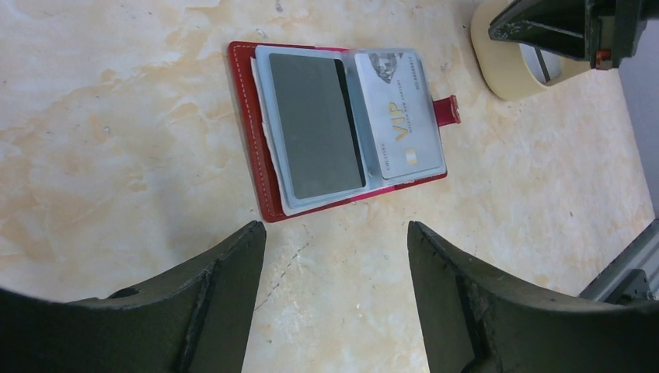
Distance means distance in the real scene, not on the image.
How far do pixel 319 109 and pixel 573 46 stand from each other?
19.6 cm

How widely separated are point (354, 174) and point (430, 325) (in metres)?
0.115

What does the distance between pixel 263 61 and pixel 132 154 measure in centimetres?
8.4

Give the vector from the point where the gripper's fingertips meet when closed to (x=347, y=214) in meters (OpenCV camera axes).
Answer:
(0.008, -0.001, 0.070)

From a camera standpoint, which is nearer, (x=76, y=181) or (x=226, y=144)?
(x=76, y=181)

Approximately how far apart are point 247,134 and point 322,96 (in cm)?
5.3

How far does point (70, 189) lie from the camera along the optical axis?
14.3 centimetres

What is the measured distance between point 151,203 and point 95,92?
0.057 m

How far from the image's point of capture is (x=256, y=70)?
0.617 feet

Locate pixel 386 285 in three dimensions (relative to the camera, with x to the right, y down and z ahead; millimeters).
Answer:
(35, 67, 229)

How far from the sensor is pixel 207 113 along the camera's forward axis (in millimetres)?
179

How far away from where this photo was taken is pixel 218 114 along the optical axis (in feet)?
0.598

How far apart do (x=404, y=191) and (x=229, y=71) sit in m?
0.144

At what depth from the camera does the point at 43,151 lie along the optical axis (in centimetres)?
14.0

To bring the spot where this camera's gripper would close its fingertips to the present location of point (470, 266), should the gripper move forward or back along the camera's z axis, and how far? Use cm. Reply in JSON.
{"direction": "back", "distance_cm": 5.5}

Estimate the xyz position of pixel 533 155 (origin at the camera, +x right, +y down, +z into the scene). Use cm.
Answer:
(21.4, -3.3, 36.0)

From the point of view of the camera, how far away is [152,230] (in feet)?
0.519

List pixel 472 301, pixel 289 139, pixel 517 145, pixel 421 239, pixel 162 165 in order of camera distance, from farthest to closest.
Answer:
pixel 517 145, pixel 289 139, pixel 162 165, pixel 421 239, pixel 472 301

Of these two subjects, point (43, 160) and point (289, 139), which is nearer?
point (43, 160)

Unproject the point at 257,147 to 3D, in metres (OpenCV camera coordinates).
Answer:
(-0.043, -0.022, 0.186)

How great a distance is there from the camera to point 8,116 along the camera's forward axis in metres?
0.136

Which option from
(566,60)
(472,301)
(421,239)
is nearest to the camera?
(472,301)

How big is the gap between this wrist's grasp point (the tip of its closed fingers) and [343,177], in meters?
0.064

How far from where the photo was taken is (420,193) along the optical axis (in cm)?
25.8

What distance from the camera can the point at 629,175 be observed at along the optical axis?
1.676 feet

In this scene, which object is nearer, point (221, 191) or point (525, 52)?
point (221, 191)

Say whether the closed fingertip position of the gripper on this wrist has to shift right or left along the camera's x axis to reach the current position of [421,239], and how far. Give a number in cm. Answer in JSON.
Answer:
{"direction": "right", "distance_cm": 3.2}
